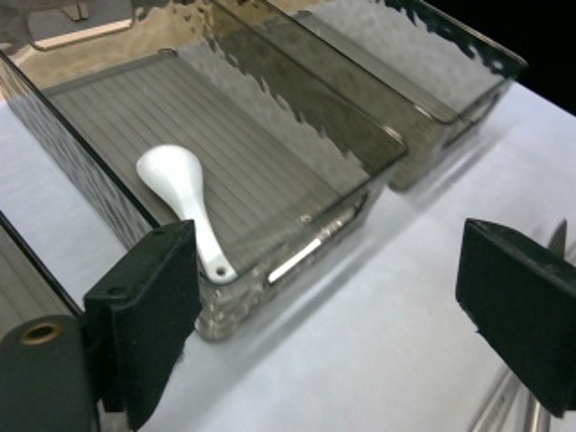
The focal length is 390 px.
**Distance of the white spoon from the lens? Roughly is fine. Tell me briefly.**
The white spoon sits about 0.26 m away.

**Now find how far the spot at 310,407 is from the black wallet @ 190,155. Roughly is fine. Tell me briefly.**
No black wallet in view, so I can't say.

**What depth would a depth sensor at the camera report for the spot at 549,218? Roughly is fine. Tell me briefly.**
Close to 0.33 m.

